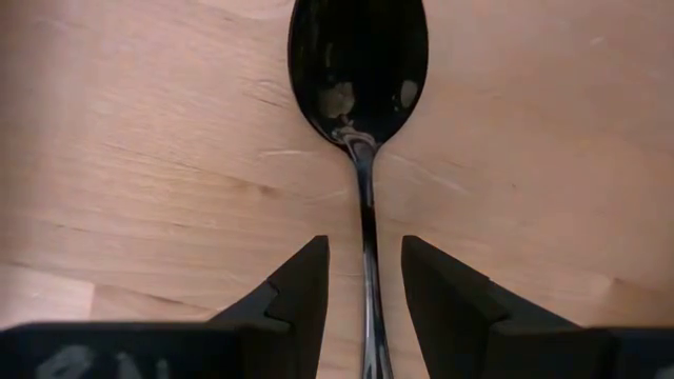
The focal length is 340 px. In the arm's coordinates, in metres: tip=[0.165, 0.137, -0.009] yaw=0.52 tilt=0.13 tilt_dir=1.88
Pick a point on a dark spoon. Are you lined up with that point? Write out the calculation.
Dark spoon: pixel (359, 63)
Where the gripper would land: (368, 242)
Offset right in the picture ≈ -0.004 m
Offset up in the picture ≈ 0.056 m
Picture right, in the arm's axes = (cos(yaw), sin(yaw)) = (cos(0.52), sin(0.52)) = (0.868, 0.497)
Picture up, in the arm's axes = (-sin(yaw), cos(yaw)) = (-0.497, 0.868)
Move = offset right · picture right + offset up · picture up = -0.004 · (0.868, 0.497) + 0.056 · (-0.497, 0.868) = (-0.031, 0.047) m
Goal = tip + move = (0.165, 0.137) + (-0.031, 0.047) = (0.134, 0.184) m
Length of the move = √((-0.031)² + 0.047²) = 0.056 m
Lined up (within 0.02 m)? 0.056 ≥ 0.02, so no
